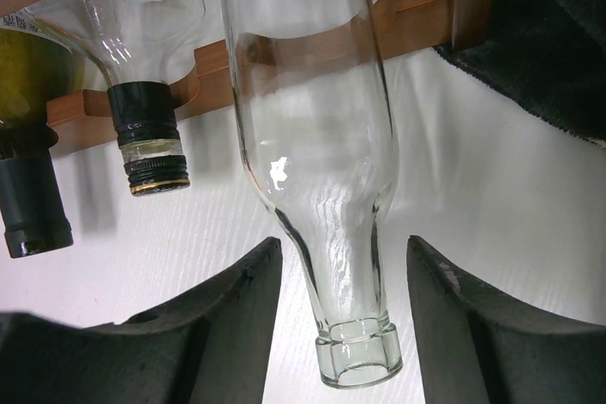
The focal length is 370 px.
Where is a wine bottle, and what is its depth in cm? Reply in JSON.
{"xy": [27, 69], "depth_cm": 20.6}
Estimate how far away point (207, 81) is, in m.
0.182
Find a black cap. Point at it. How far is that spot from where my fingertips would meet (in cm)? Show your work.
Where the fingertips would meet: pixel (343, 245), depth ~ 14.9 cm
Black cap: pixel (38, 234), depth ~ 20.6 cm
Ahead = object depth - fingertip depth = 20.6 - 14.9 = 5.7 cm
Right of the fingertips ~ -17.2 cm
Down from the fingertips ~ 0.1 cm
Distance = sqrt(ahead**2 + right**2 + down**2) = sqrt(5.7**2 + (-17.2)**2 + 0.1**2) = 18.1 cm
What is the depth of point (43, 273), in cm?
25.6
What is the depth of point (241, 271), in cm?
10.5
